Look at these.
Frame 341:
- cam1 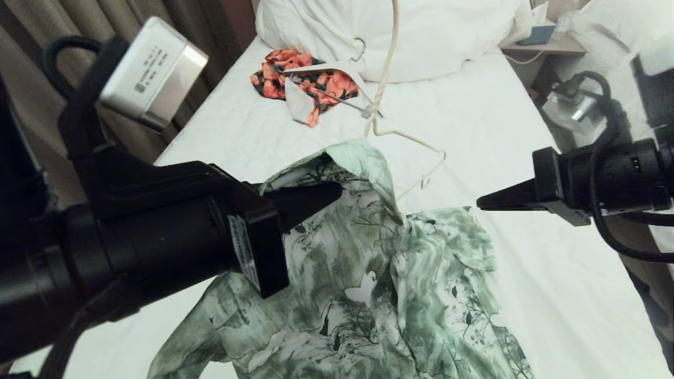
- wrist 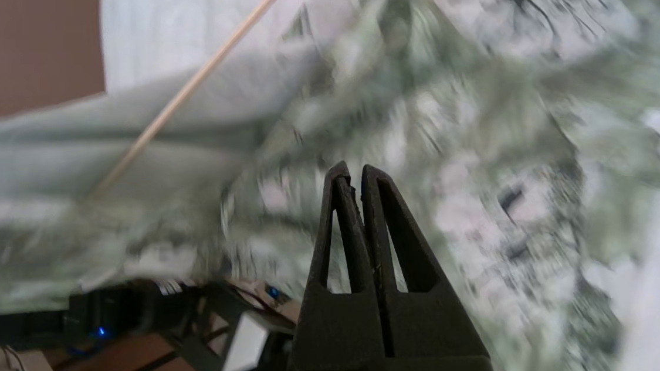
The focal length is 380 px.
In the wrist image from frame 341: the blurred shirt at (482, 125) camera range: 0.27 meters
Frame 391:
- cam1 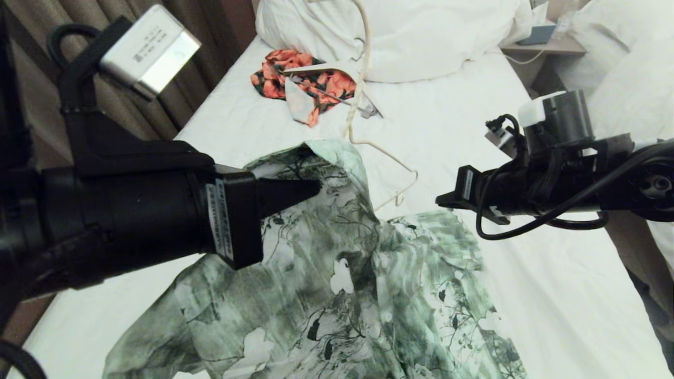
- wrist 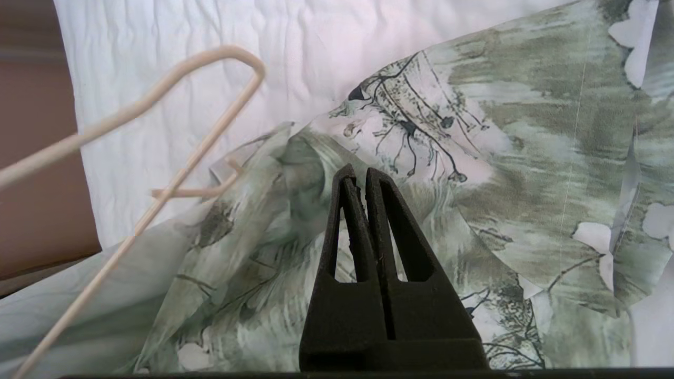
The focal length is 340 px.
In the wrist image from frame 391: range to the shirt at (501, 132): 0.19 meters
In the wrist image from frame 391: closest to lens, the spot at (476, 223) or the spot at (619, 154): the spot at (619, 154)
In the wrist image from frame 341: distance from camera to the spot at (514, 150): 0.26 meters
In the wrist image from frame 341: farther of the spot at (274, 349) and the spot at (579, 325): the spot at (274, 349)
